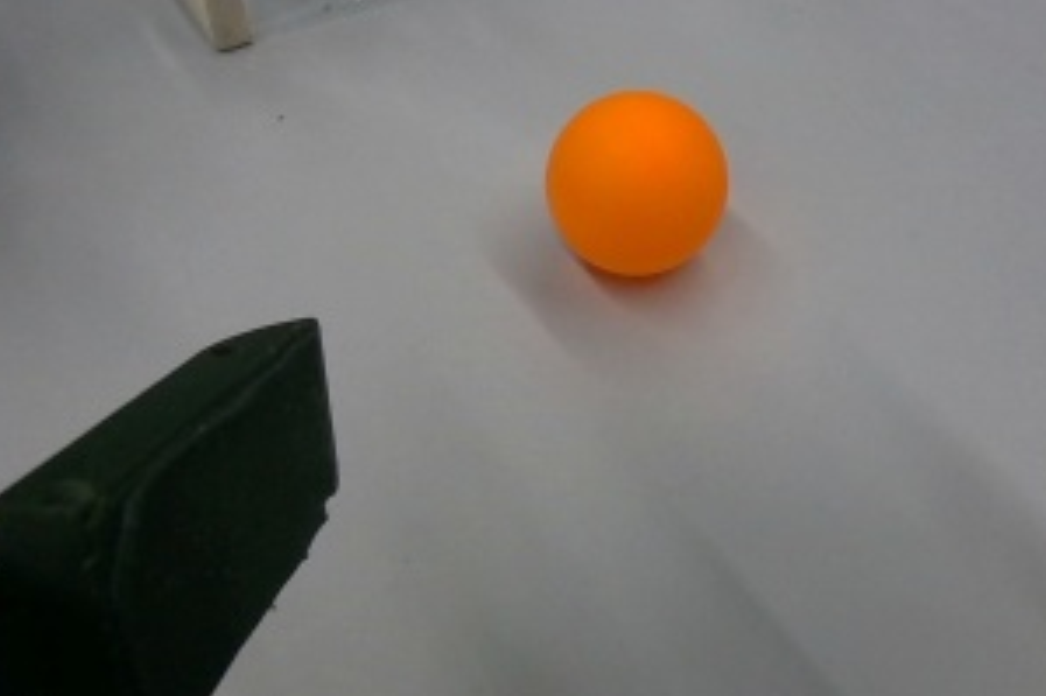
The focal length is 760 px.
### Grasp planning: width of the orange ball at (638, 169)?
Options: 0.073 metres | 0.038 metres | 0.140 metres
0.038 metres

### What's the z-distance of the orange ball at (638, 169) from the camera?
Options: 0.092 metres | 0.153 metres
0.153 metres

